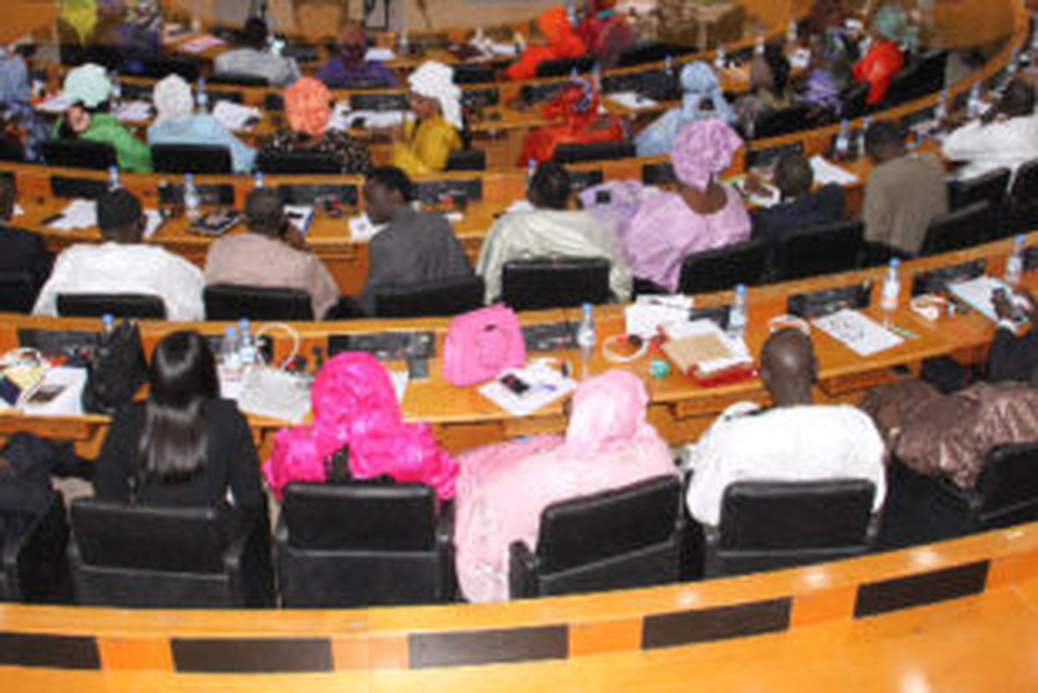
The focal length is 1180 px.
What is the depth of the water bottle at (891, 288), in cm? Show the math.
Opposite edges: (895, 258), (887, 311)
True span ≈ 24.4 cm
Span in the image = sqrt((895 - 887)^2 + (311 - 258)^2) = 54 px
Distance = focal length * true span / span in the image = 1180 * 24.4 / 54 = 533.2 cm
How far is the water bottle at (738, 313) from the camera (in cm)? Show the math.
Opposite edges: (742, 285), (736, 334)
True span ≈ 21.9 cm
Span in the image = sqrt((742 - 736)^2 + (334 - 285)^2) = 49 px
Distance = focal length * true span / span in the image = 1180 * 21.9 / 49 = 527.4 cm
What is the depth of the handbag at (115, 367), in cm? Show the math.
Opposite edges: (119, 321), (112, 415)
True span ≈ 36.9 cm
Span in the image = sqrt((119 - 112)^2 + (415 - 321)^2) = 94 px
Distance = focal length * true span / span in the image = 1180 * 36.9 / 94 = 463.2 cm
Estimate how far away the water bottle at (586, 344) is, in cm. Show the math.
Opposite edges: (585, 304), (588, 374)
True span ≈ 30.7 cm
Span in the image = sqrt((588 - 585)^2 + (374 - 304)^2) = 70 px
Distance = focal length * true span / span in the image = 1180 * 30.7 / 70 = 517.5 cm
